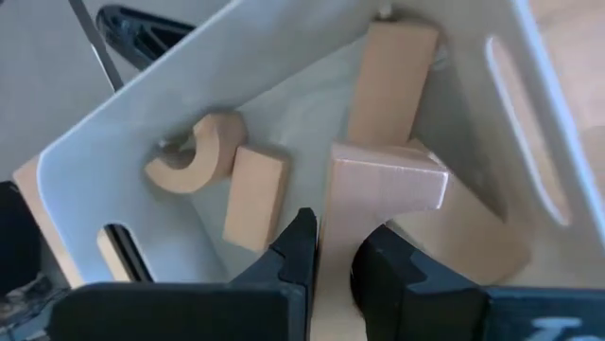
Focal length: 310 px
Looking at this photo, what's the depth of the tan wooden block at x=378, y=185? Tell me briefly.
The tan wooden block at x=378, y=185 is at a depth of 3 inches.
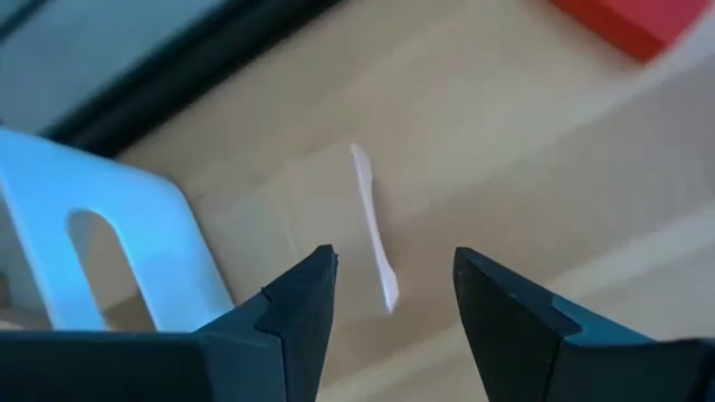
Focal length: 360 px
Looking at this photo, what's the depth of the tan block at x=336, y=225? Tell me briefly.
The tan block at x=336, y=225 is at a depth of 5 inches.
